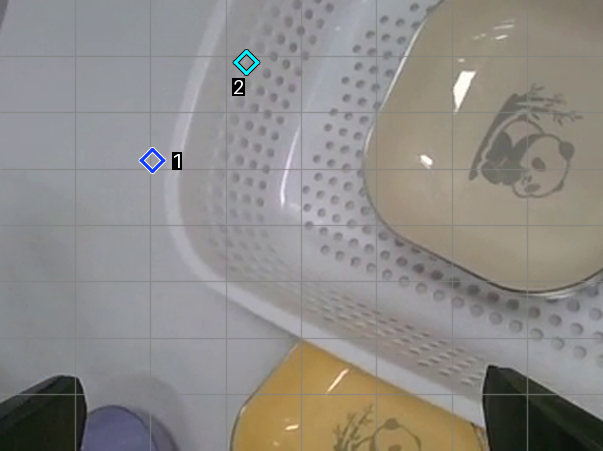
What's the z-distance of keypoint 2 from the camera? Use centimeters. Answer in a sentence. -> Keypoint 2 lies at roughly 43.4 cm from the camera.
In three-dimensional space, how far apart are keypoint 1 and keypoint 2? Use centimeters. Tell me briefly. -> Straight-line distance, keypoint 1 to keypoint 2: 14.8 cm.
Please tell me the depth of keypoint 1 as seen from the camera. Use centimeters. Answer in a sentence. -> In this image, the depth of keypoint 1 is roughly 54.8 cm.
